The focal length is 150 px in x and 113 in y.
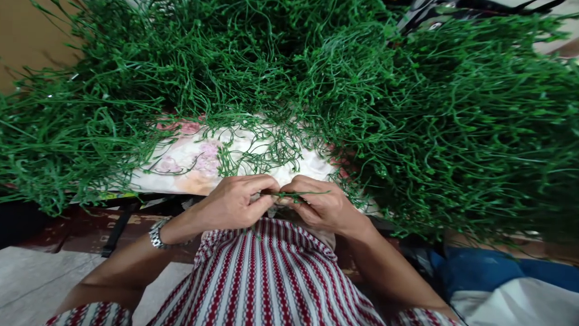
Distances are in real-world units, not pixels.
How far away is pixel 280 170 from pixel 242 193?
145 millimetres

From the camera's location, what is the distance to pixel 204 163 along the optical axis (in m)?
0.272

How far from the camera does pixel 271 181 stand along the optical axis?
0.176 m

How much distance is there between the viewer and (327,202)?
17.6 centimetres

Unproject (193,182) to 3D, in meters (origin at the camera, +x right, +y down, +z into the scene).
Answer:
(-0.176, 0.049, 0.252)

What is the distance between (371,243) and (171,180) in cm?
32.8

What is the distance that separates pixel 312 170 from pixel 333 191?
12.3 cm

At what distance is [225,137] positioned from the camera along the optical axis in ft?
0.988

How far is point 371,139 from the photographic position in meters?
0.261

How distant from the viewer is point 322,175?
0.309 metres

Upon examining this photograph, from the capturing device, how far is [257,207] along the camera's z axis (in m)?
0.166

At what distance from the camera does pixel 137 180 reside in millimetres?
233

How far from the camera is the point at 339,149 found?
32.4 cm

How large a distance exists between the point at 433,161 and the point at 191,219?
338mm

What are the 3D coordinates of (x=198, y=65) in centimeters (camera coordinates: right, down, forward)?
(-16.3, -23.3, 23.9)

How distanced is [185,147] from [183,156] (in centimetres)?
2.5

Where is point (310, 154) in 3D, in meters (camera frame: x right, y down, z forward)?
(0.040, -0.024, 0.321)

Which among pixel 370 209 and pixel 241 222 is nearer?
pixel 241 222

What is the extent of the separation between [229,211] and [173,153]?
0.737 ft
